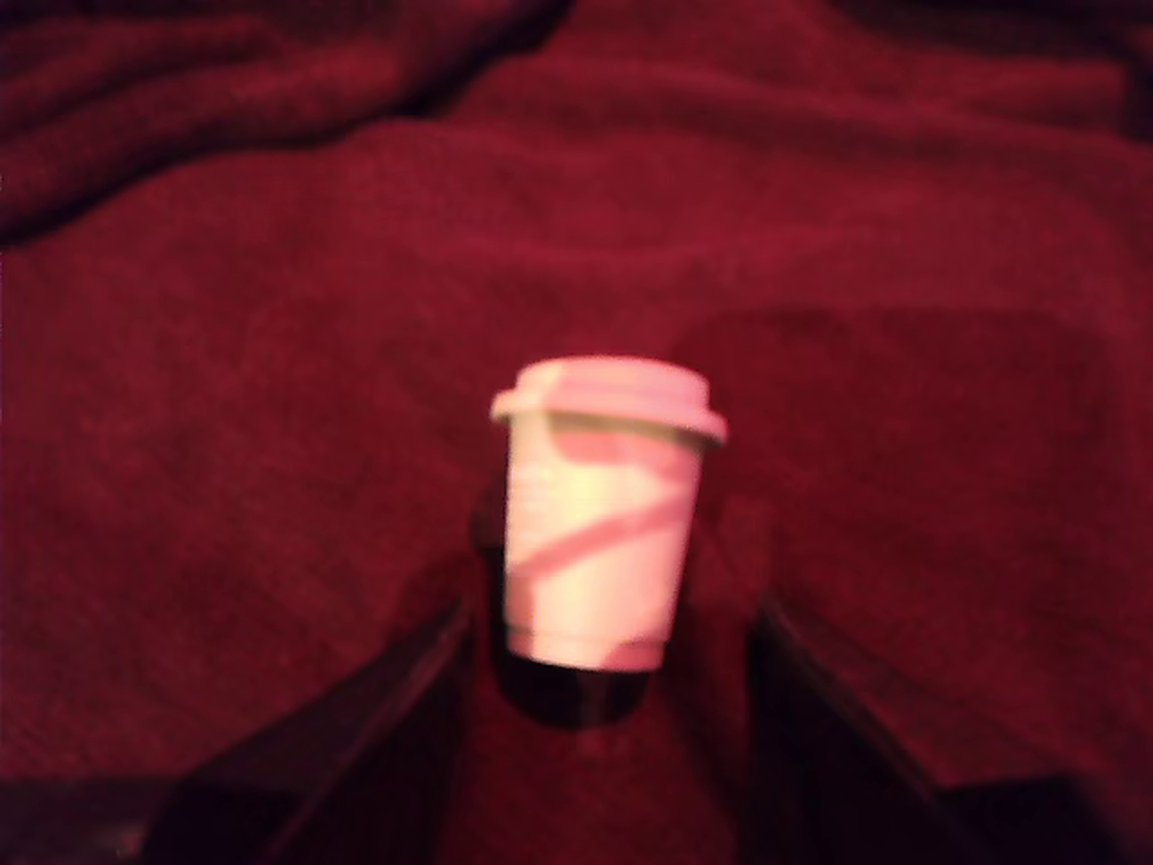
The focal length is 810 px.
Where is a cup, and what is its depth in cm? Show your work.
Location: (609, 433)
Opposite edges: (609, 357), (609, 669)
Span in the image = 669 - 357 = 312 px
Real span ~ 4.3 cm
Depth = focal length * real span / span in the image = 810 * 4.3 / 312 = 11.2 cm
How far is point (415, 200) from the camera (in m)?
0.187
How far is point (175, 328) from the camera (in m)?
0.166
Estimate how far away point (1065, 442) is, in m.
0.152
